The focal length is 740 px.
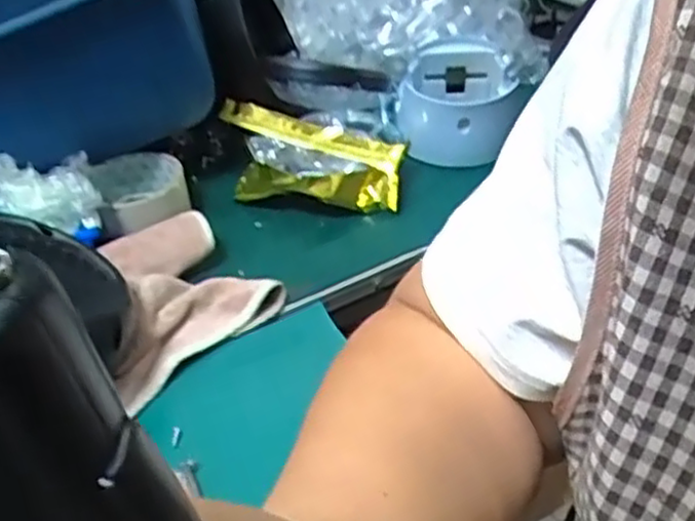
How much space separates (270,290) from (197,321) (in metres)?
0.053

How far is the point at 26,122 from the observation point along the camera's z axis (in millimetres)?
757

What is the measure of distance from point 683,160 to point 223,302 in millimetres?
337

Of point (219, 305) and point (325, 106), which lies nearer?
point (219, 305)

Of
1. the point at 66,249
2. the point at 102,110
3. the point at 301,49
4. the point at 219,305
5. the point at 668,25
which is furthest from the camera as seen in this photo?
the point at 102,110

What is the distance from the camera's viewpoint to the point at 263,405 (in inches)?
20.98

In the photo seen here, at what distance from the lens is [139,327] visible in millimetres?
463

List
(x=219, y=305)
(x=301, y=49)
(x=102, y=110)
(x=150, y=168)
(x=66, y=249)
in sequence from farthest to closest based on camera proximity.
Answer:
(x=102, y=110)
(x=301, y=49)
(x=150, y=168)
(x=219, y=305)
(x=66, y=249)

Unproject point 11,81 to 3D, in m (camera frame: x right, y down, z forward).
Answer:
(-0.290, -0.155, 0.638)

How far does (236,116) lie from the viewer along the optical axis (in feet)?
2.061

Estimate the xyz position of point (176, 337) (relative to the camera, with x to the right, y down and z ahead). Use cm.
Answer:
(-11.2, 5.1, 48.4)

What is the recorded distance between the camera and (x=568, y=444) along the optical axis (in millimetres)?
309

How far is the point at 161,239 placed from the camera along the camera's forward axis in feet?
1.753

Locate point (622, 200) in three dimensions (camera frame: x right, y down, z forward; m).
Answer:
(0.092, -0.020, 0.247)

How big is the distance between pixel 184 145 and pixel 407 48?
0.242 meters

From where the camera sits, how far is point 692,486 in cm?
24.3

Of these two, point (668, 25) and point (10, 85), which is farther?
point (10, 85)

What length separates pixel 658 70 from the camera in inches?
9.50

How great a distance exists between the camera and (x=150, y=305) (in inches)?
19.03

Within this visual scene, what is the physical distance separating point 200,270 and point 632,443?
35.8 centimetres

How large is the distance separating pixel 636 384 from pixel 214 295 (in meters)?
0.321

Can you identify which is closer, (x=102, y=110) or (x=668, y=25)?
(x=668, y=25)

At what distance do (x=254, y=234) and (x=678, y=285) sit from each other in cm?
38.3
